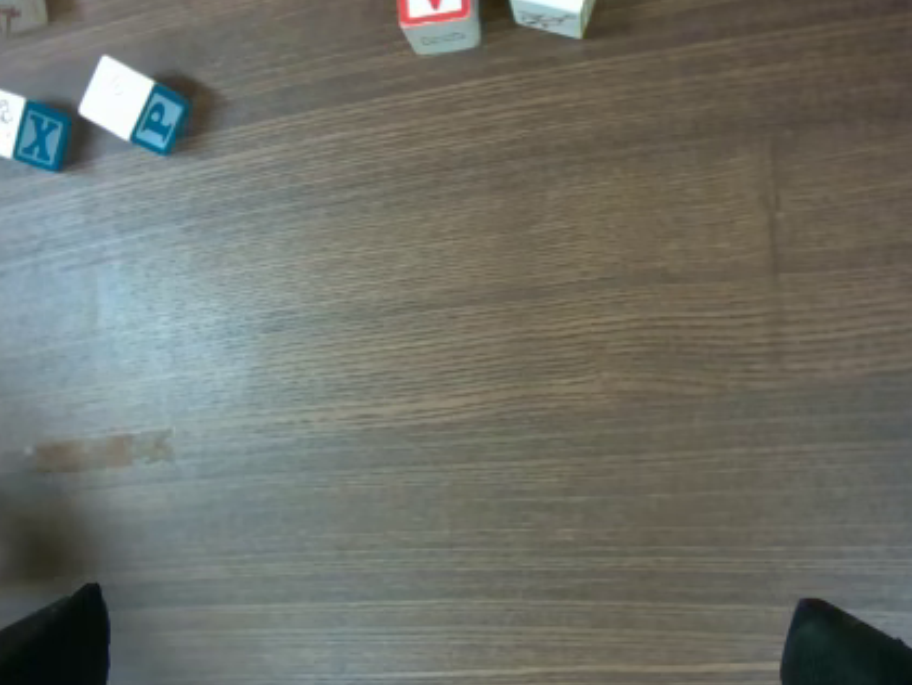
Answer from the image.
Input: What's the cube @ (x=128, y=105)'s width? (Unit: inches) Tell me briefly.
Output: roughly 1.2 inches
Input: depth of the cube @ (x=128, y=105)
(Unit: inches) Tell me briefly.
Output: 12.5 inches or so.
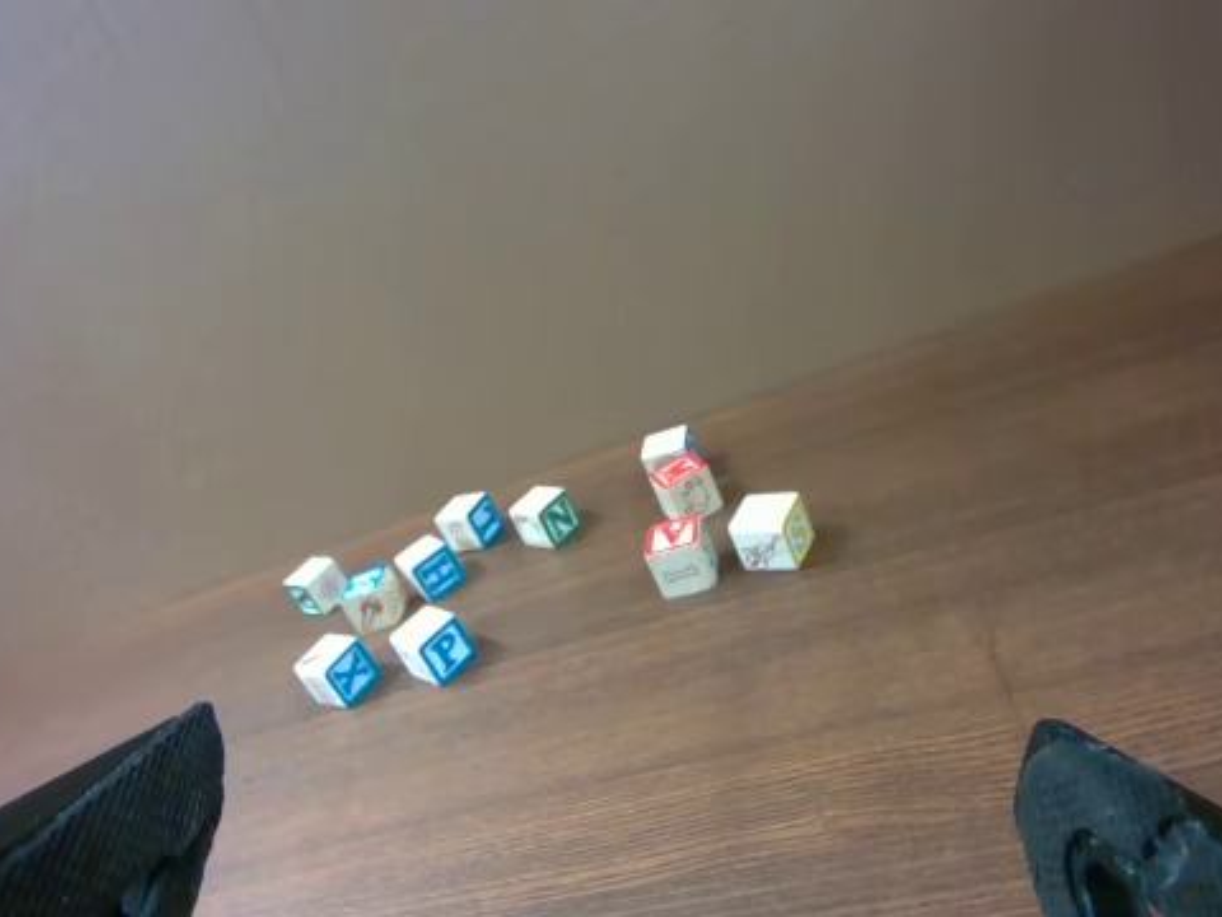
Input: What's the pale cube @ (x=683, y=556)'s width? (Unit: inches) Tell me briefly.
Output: roughly 1.4 inches
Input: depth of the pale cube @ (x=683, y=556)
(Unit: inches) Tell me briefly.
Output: 16.9 inches or so.
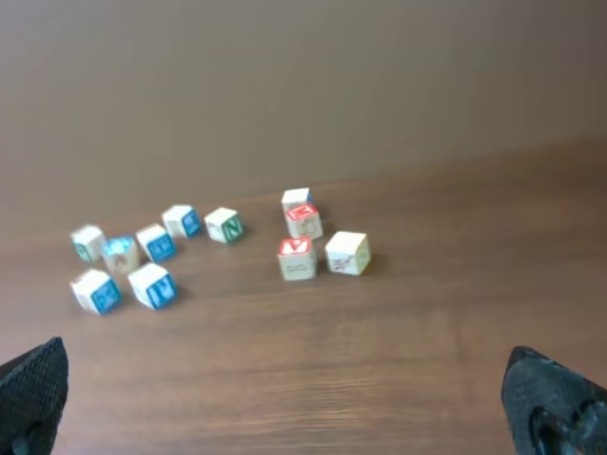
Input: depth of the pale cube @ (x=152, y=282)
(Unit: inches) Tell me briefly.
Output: 17.5 inches or so.
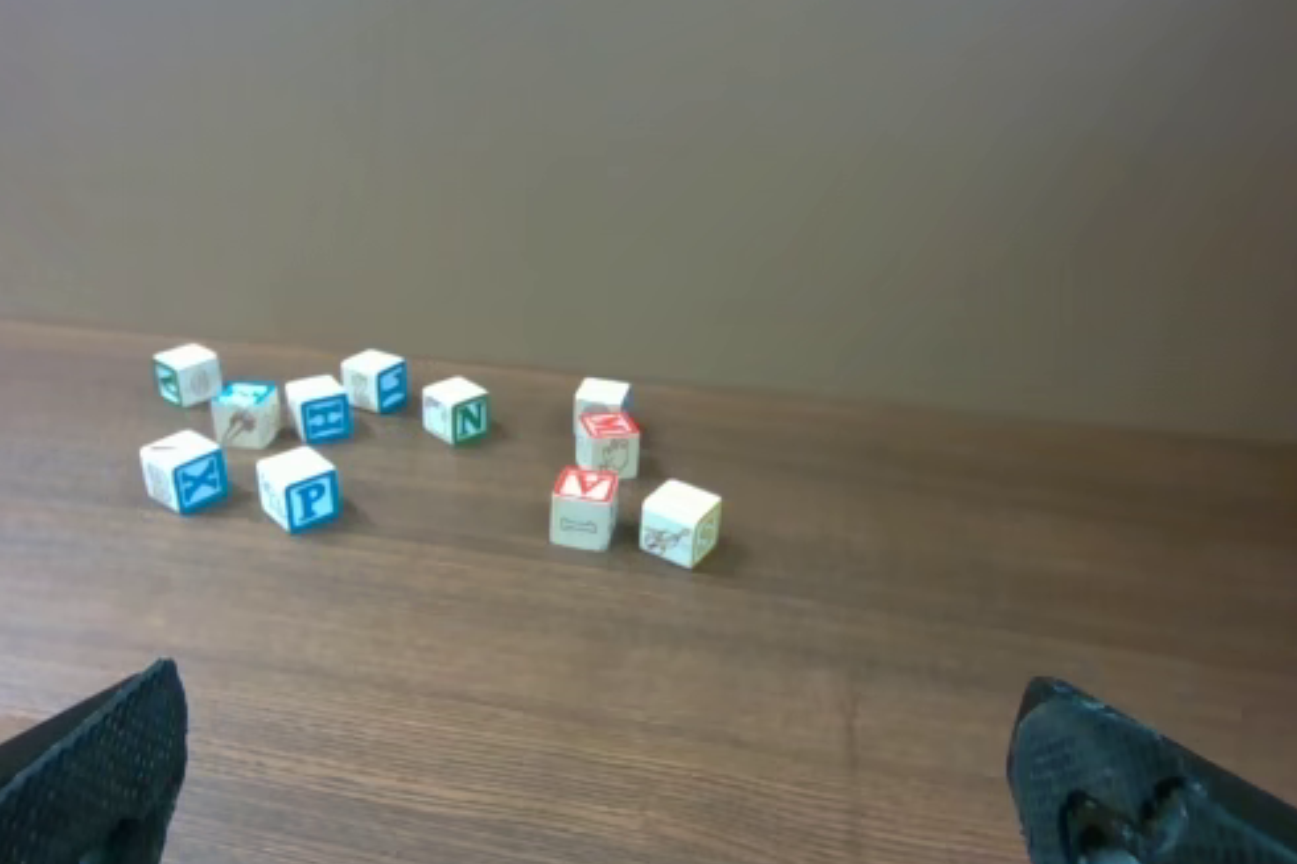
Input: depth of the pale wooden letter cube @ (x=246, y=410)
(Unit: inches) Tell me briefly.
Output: 19.9 inches or so.
